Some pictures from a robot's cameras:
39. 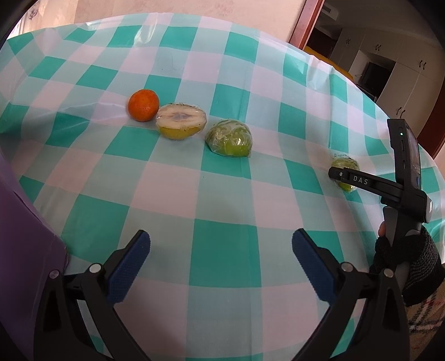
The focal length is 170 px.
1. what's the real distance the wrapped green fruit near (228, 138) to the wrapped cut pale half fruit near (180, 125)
Around 5.6 cm.
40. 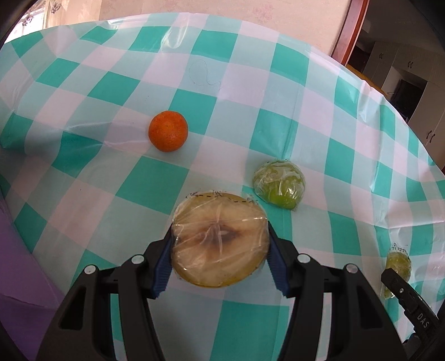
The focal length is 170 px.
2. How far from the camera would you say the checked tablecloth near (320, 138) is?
Around 21.0 cm.
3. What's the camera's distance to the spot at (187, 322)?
Around 8.7 cm.
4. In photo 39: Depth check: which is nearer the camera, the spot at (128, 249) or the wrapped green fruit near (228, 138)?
The spot at (128, 249).
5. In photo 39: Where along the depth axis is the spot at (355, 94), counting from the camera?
Around 27.5 cm.
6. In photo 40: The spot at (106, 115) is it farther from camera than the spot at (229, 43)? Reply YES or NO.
NO.
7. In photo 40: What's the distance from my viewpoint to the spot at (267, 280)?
Around 11.9 cm.
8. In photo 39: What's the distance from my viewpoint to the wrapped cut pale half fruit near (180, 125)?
Around 17.9 cm.
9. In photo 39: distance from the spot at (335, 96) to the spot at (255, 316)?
Around 38.5 cm.
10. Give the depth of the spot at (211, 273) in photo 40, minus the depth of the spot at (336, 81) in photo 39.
-18.1 cm.
